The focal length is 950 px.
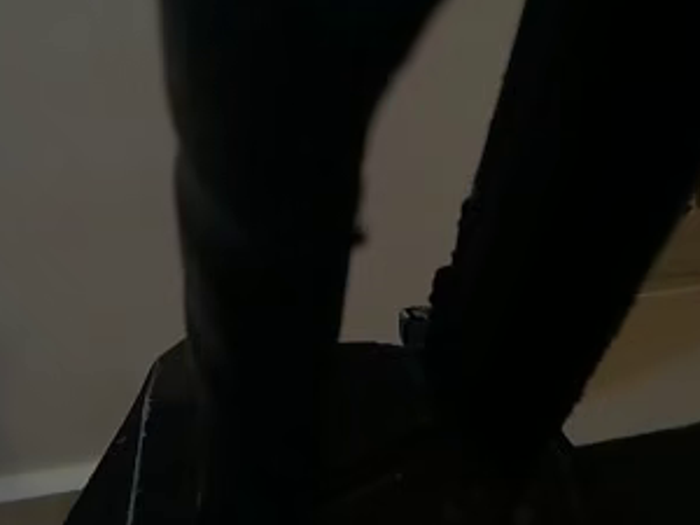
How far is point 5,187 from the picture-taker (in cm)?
42.4

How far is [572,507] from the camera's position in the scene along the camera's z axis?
0.236 feet

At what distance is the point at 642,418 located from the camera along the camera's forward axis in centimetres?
88.3

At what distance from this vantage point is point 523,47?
2.61 inches

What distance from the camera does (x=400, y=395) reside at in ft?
0.254

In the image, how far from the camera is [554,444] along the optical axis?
77 mm

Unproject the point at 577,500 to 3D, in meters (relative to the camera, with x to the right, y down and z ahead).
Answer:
(0.016, 0.017, 0.073)

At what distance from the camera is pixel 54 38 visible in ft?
1.214

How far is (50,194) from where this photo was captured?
17.07 inches

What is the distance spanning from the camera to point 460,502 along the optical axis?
71 mm
